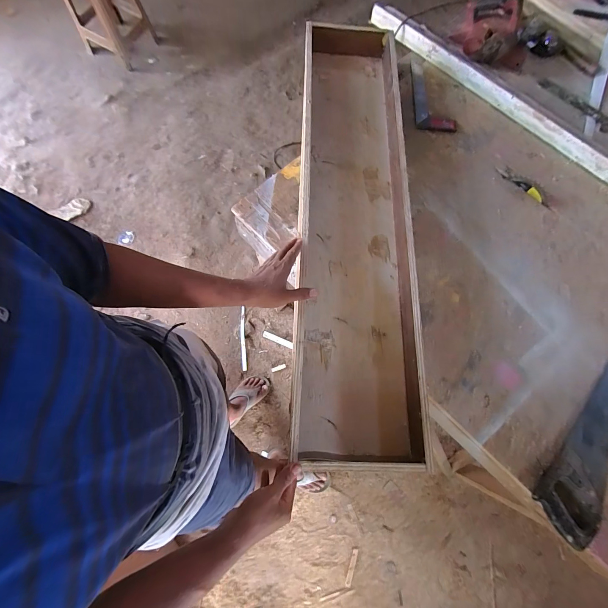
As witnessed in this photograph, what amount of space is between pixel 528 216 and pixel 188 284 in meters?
0.886

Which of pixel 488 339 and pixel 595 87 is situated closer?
pixel 488 339

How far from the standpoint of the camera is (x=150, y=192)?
62.97 inches

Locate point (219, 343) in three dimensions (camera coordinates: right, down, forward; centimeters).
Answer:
(-40.5, 18.7, 137.4)

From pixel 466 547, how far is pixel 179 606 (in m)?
1.265

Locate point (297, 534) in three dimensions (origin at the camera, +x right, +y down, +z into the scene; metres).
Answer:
(-0.028, 0.920, 1.152)

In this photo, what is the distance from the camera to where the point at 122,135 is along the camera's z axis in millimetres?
1719

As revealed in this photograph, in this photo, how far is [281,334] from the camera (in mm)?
1385

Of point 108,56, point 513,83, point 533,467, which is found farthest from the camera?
point 108,56

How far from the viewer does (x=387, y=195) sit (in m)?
0.768

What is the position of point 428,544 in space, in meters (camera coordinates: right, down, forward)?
(0.490, 0.947, 1.136)

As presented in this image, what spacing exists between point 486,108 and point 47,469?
1.235m

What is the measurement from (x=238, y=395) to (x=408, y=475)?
0.797 metres

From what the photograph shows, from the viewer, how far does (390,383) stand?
0.621 meters

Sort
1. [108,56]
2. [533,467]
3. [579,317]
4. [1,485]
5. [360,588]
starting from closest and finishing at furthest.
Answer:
[1,485] < [533,467] < [579,317] < [360,588] < [108,56]

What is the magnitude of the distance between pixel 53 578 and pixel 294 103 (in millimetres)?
2183

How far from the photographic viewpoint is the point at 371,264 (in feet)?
2.304

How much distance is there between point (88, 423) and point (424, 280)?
0.693 meters

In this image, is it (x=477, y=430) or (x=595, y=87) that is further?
(x=595, y=87)

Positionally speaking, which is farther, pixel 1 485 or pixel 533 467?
pixel 533 467

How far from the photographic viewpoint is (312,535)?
1149 mm

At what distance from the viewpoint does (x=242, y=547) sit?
0.397 meters

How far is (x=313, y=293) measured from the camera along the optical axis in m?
0.571
